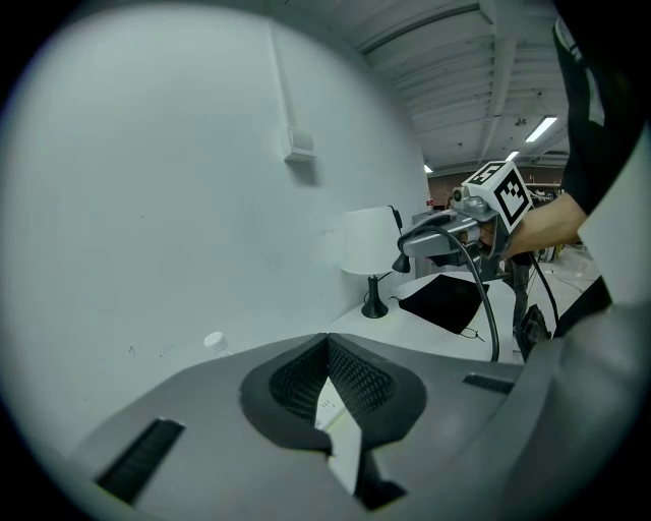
What's the depth to pixel [250, 174]? Use cm. Roughly 30.4 cm
Along the viewing direction, how far away is pixel [358, 179]? Use cm. Roughly 57.4 cm
Depth-wise, pixel [217, 176] or pixel [417, 174]: which comes first? Pixel [217, 176]
What distance is pixel [433, 167] from the camera at? Use cm. Roughly 367.5 cm
how far pixel [433, 167] from pixel [270, 254]
Use cm. Roughly 557.0 cm
Please compute the straight-line distance between pixel [217, 176] and pixel [250, 174]. Use cm. Roughly 7.6 cm
Q: distance between pixel [358, 179] and pixel [239, 182]? Use cm. Roughly 45.9 cm
